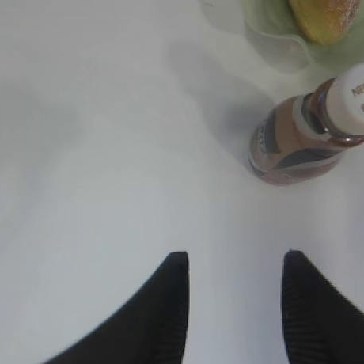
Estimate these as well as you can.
| wrist-cam end effector alignment to the coffee at pixel column 308, row 143 | right by 43 millimeters / up by 10 millimeters |
| the bread at pixel column 323, row 12 left-right relation to gripper | right |
| vertical aim offset for the bread at pixel column 323, row 12, gripper frame | up by 83 millimeters |
| end effector approach offset of the bread at pixel column 323, row 12 | 234 millimeters |
